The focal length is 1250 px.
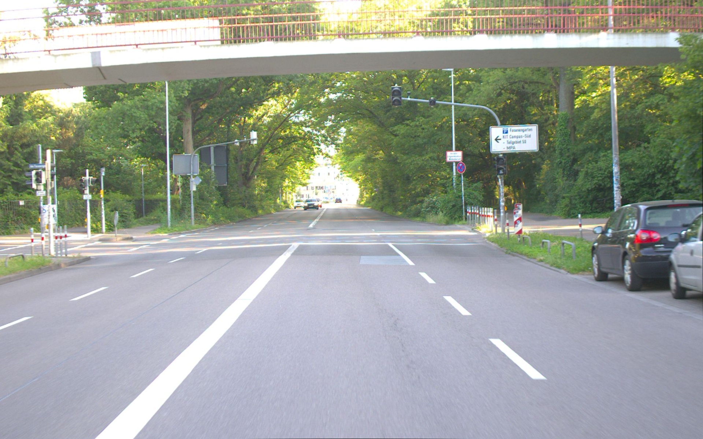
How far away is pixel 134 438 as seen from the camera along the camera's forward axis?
7.91 metres

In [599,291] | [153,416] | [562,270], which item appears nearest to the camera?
[153,416]

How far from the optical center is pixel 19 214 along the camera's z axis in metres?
67.7

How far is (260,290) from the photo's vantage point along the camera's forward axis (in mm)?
20343

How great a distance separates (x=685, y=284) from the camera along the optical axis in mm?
19183

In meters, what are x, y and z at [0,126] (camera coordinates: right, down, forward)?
(-17.51, -4.44, 62.92)

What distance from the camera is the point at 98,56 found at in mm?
33828

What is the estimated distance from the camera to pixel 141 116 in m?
73.7

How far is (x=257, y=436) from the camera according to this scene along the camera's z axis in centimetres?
798

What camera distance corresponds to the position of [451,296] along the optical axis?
64.3 ft

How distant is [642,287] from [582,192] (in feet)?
155

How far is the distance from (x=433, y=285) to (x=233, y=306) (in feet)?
17.3

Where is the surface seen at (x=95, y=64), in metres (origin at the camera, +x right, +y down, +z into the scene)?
(-6.85, -4.03, 33.85)

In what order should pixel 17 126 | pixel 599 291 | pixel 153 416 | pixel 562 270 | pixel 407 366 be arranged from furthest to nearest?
pixel 17 126 → pixel 562 270 → pixel 599 291 → pixel 407 366 → pixel 153 416

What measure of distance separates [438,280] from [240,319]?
322 inches

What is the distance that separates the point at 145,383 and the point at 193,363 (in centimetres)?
117

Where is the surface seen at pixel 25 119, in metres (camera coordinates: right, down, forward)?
(-19.83, -5.86, 76.92)

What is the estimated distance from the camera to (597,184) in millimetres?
65306

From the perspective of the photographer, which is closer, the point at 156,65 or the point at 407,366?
the point at 407,366

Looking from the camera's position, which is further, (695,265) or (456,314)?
(695,265)

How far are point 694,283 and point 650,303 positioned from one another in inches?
32.0

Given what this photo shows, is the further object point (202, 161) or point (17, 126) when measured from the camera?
point (202, 161)

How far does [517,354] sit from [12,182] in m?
65.6
